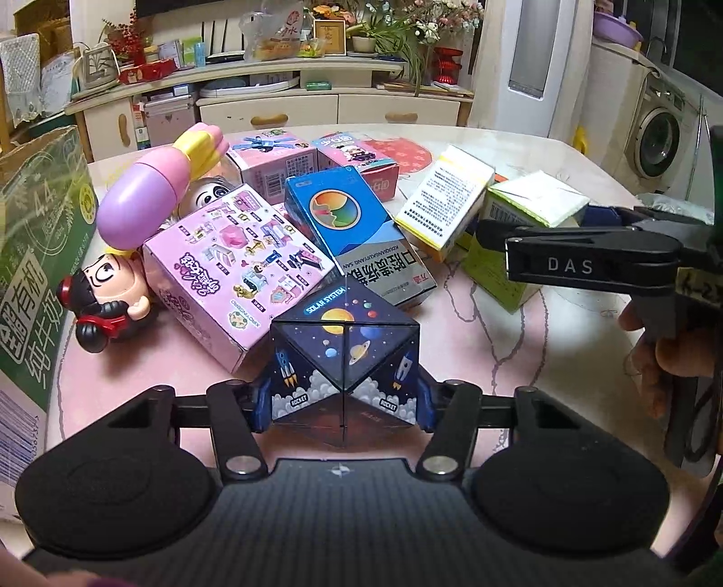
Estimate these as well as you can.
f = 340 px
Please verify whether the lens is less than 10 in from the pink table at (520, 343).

Yes

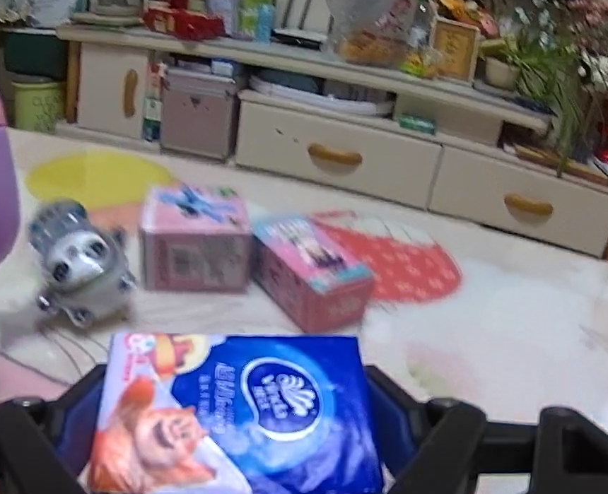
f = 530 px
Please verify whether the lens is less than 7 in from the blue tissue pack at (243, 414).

Yes

